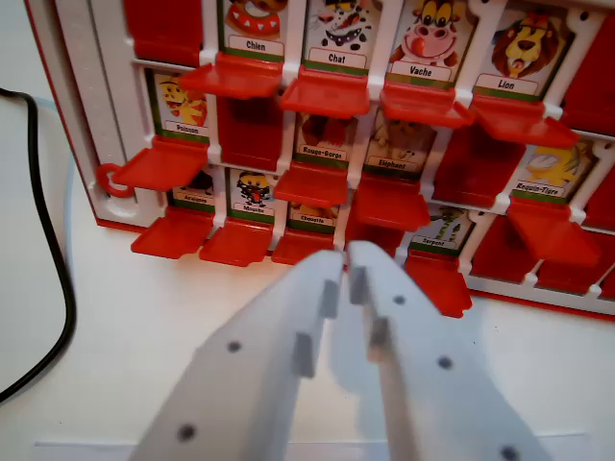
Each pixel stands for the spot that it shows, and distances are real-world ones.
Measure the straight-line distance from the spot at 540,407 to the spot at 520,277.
7.3 centimeters
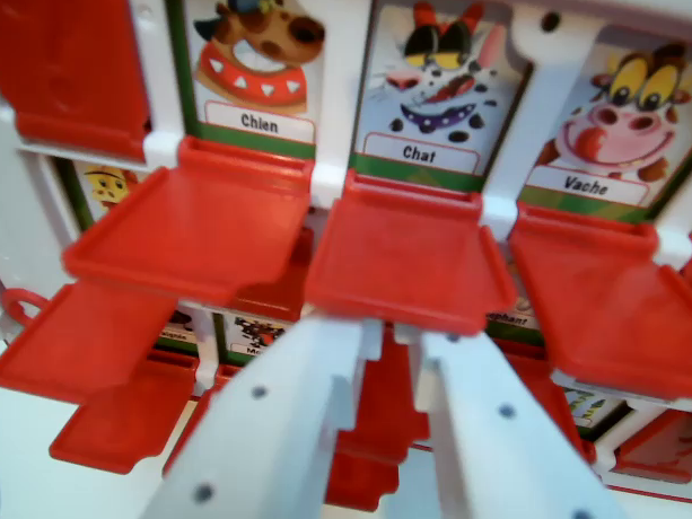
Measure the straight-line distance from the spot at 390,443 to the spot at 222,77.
8.1 centimeters
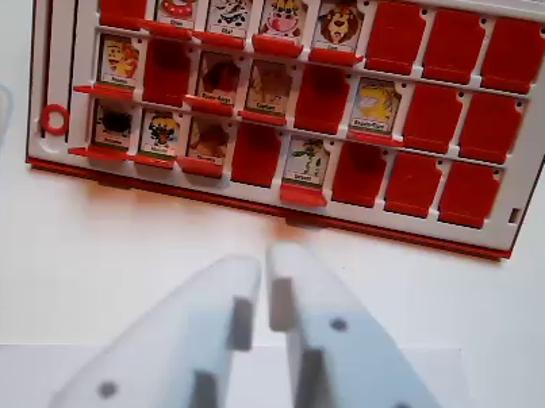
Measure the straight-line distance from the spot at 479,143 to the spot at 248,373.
18.3 centimeters
